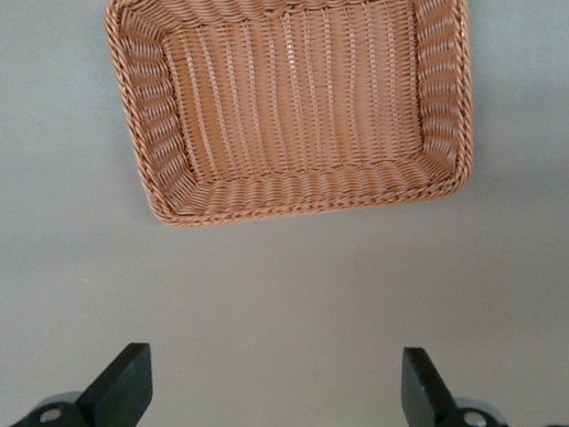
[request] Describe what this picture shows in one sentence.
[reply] An empty brown woven basket sits on a plain grey surface, with two black gripper fingers visible at the bottom edge.
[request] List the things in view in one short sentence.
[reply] A brown woven basket, a grey surface and two black gripper fingers are in view.
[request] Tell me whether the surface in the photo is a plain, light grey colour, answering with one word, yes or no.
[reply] Yes
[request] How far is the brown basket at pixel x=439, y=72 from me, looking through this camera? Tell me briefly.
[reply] I'd say 43.5 cm.
